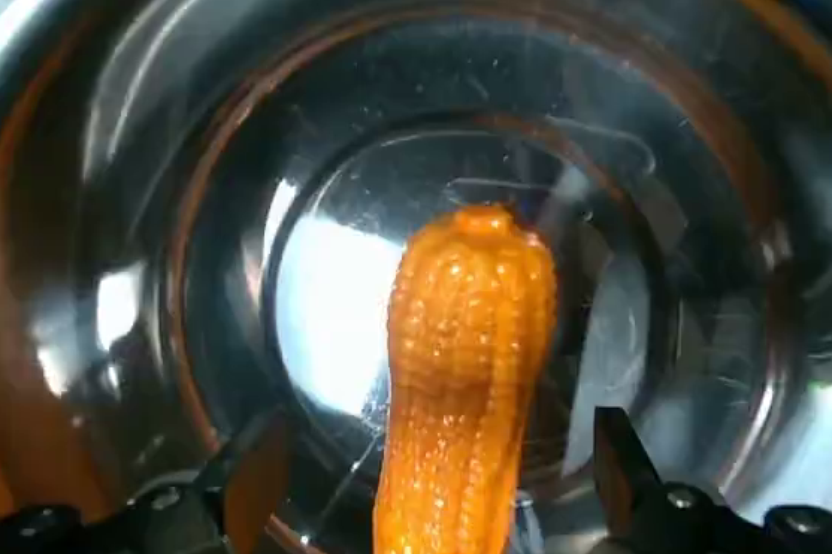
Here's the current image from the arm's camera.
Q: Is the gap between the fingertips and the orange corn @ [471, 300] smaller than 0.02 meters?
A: No.
